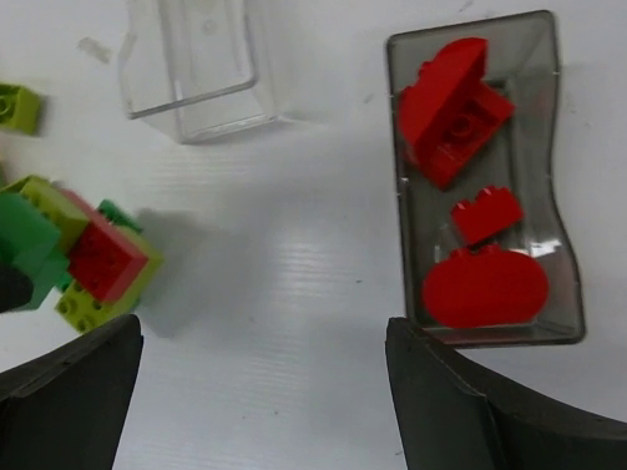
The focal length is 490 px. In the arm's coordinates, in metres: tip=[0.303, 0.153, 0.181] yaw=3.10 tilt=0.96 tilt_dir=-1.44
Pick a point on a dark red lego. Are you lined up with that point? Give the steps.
Dark red lego: pixel (495, 212)
Where the gripper would land if it went straight down: (336, 313)
Offset right in the picture ~ 0.091 m
Offset up in the picture ~ 0.055 m
Picture right, in the arm's axes = (cos(yaw), sin(yaw)) = (cos(3.10), sin(3.10)) = (-0.999, 0.042)
Picture up, in the arm's axes = (-sin(yaw), cos(yaw)) = (-0.042, -0.999)
Move = offset right * picture right + offset up * picture up = 0.091 * (-0.999, 0.042) + 0.055 * (-0.042, -0.999) = (-0.093, -0.051) m
New position = tip + move = (0.303, 0.153) + (-0.093, -0.051) = (0.210, 0.102) m
Length of the move = sqrt((-0.093)**2 + (-0.051)**2) = 0.106 m
Lined up (within 0.02 m)? 0.106 >= 0.02, so no
